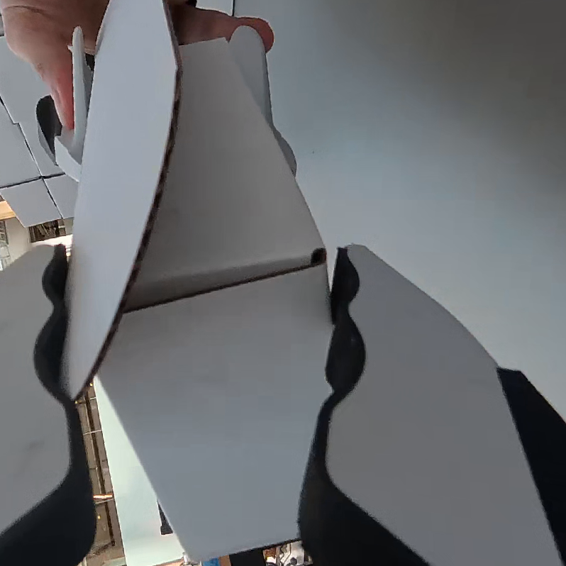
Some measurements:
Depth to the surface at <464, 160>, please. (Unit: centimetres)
22.9
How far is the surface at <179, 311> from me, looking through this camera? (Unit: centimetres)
11.4
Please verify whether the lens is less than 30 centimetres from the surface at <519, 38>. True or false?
true
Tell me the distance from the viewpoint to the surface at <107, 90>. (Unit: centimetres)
13.3
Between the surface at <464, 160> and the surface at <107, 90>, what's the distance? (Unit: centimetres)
14.4
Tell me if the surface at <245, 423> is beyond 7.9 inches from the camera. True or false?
false
